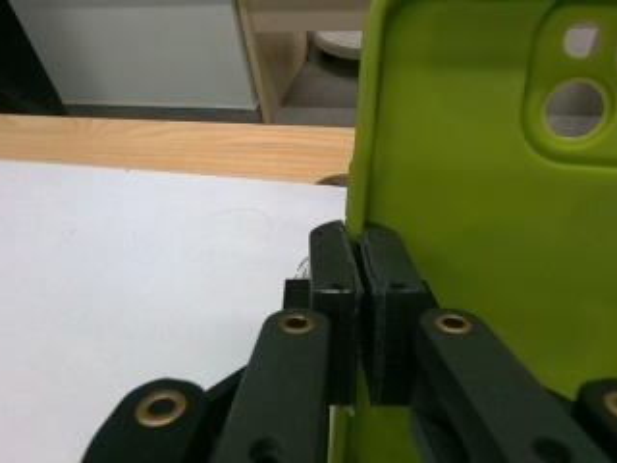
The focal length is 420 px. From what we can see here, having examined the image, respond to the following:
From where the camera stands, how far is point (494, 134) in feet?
0.292

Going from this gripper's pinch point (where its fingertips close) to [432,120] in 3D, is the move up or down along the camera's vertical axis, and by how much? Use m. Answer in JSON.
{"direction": "up", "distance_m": 0.030}

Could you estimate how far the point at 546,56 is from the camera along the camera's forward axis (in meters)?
0.086

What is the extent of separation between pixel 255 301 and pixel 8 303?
0.131 metres

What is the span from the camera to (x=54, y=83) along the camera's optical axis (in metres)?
1.553

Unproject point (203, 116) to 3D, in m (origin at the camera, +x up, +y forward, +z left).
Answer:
(0.414, 1.516, 0.378)

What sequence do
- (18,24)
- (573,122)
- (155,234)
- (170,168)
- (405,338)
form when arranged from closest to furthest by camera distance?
(405,338) < (155,234) < (170,168) < (18,24) < (573,122)

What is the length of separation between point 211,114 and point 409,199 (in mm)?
1508

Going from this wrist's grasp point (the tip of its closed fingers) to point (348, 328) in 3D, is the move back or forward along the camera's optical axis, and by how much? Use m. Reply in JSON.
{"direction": "back", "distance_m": 0.039}

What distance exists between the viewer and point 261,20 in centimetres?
125.1

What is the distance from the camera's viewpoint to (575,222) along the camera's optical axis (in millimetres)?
95

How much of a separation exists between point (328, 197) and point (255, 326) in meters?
0.092

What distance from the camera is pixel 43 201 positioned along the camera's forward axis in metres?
0.278

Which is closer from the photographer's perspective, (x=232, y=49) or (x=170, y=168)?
(x=170, y=168)

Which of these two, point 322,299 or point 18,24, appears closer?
point 322,299

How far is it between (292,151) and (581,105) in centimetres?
148.9

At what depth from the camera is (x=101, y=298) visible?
213 mm

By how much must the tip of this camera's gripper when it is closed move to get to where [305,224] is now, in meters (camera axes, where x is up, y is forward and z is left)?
(0.010, 0.121, 0.012)

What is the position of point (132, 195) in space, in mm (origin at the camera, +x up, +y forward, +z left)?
(23, 271, 113)

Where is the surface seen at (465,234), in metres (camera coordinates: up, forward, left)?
(-0.001, 0.100, -0.038)

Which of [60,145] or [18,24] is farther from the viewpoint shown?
[18,24]

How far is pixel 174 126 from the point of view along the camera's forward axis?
369 millimetres

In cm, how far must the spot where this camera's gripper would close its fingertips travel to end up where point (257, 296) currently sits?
10.0

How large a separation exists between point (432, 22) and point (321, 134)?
252mm

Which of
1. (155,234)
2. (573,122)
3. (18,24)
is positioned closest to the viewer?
(155,234)

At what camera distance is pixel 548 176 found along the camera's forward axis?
9.2 cm

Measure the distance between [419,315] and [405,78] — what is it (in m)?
0.050
